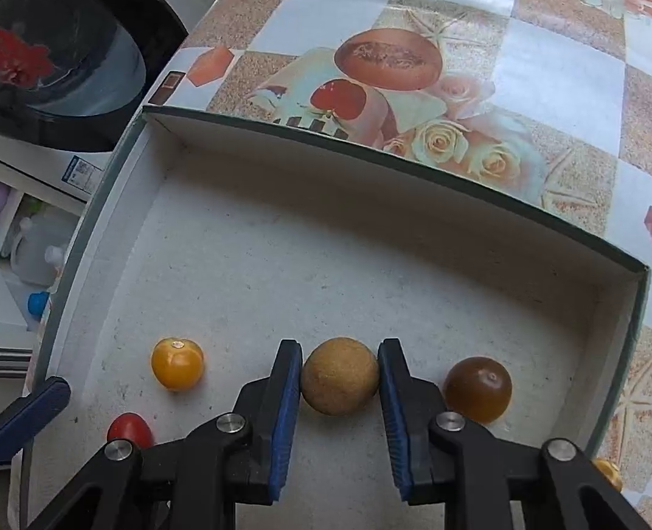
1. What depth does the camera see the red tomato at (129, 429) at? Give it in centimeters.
Roughly 13.1 cm from the viewpoint.
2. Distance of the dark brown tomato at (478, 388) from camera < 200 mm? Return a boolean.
true
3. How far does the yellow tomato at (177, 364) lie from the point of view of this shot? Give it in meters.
Around 0.129 m.
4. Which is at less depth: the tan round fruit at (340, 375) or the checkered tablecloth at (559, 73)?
The nearer one is the tan round fruit.
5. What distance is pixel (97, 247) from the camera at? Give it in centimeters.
15.1 cm from the camera.
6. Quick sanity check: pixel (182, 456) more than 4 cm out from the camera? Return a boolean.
true
